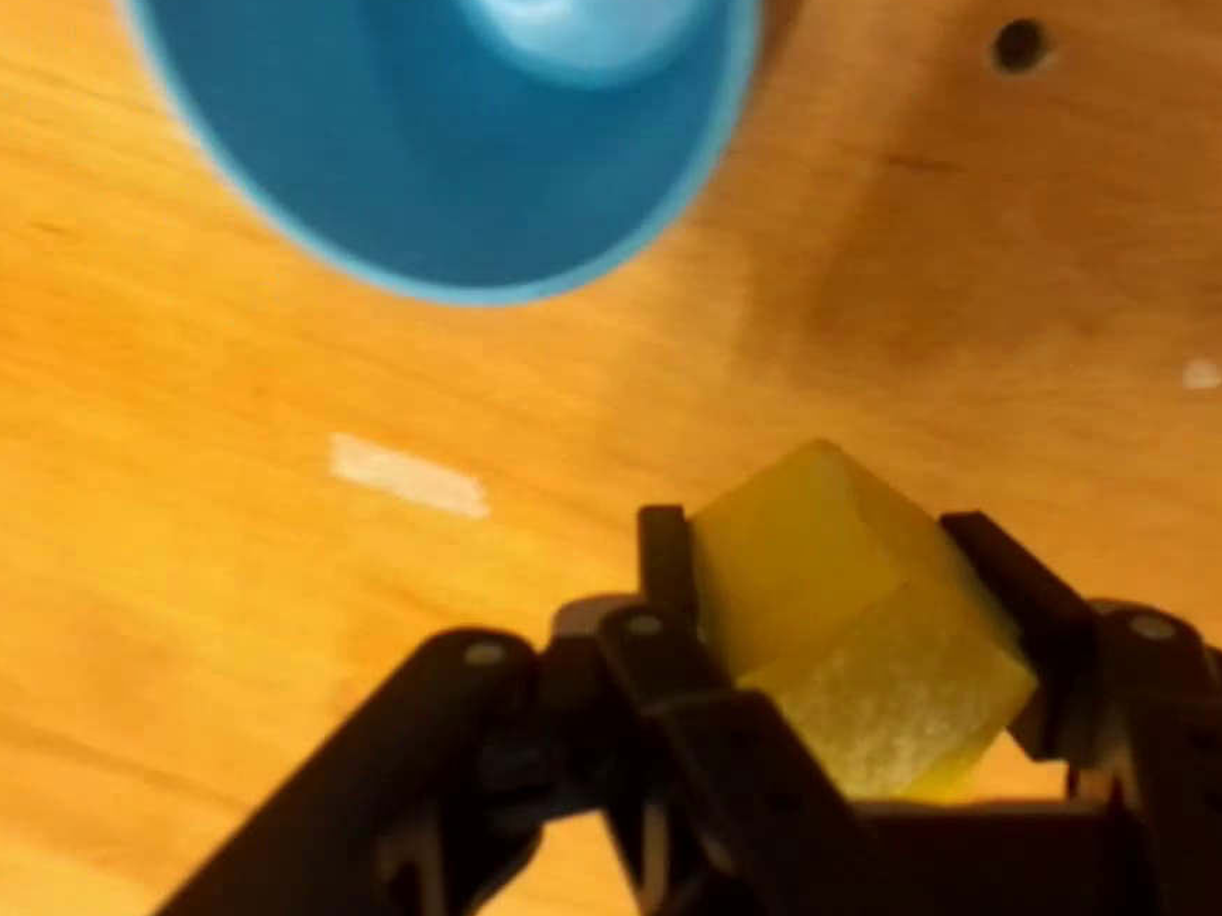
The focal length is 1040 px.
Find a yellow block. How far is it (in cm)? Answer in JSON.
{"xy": [865, 614], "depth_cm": 12.6}
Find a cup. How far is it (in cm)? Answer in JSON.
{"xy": [472, 192], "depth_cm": 17.5}
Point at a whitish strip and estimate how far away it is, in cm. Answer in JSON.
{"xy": [408, 479], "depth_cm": 27.0}
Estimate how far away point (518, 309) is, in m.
0.237
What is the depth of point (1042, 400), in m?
0.223
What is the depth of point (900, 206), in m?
0.206
